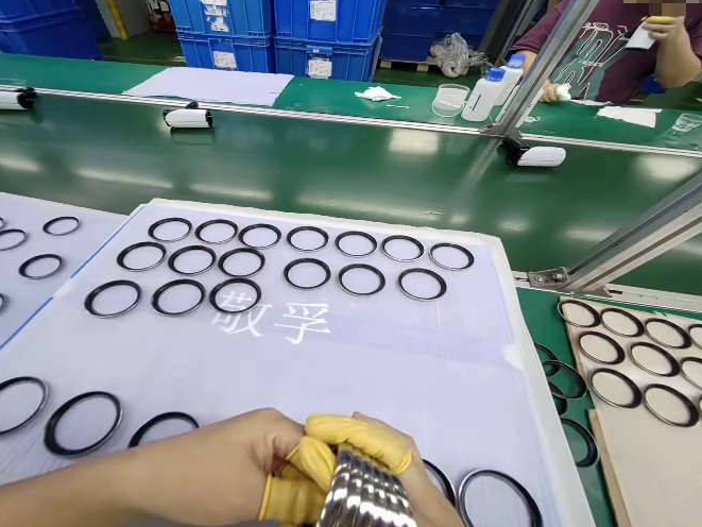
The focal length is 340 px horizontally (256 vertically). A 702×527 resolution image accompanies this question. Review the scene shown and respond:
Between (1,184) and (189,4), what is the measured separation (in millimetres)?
1290

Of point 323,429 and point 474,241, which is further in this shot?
point 474,241

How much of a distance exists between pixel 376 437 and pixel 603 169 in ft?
6.849

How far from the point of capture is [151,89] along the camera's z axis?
97.5cm

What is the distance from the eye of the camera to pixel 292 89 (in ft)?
3.396

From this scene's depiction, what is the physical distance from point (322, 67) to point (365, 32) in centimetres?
23.8

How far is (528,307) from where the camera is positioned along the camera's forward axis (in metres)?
0.568

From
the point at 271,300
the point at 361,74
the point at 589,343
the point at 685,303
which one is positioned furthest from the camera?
the point at 361,74

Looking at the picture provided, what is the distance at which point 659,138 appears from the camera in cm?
111.1

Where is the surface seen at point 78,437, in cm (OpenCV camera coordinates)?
(-21.8, 18.2, 27.6)

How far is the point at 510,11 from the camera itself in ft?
10.388

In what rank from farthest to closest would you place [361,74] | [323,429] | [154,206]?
[361,74], [154,206], [323,429]

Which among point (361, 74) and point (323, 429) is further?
point (361, 74)

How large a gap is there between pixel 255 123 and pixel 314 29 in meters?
0.643

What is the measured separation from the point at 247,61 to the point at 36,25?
99.1 cm

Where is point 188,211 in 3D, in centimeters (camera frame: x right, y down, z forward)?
(-23.1, -9.8, 44.5)

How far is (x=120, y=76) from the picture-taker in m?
1.115

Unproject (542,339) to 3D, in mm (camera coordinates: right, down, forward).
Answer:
(263, 133, 528)

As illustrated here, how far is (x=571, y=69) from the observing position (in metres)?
1.174

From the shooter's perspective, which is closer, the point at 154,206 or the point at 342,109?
the point at 154,206

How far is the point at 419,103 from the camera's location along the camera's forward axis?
104.3cm

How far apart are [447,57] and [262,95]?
316.7 cm

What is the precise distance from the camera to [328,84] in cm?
110.1
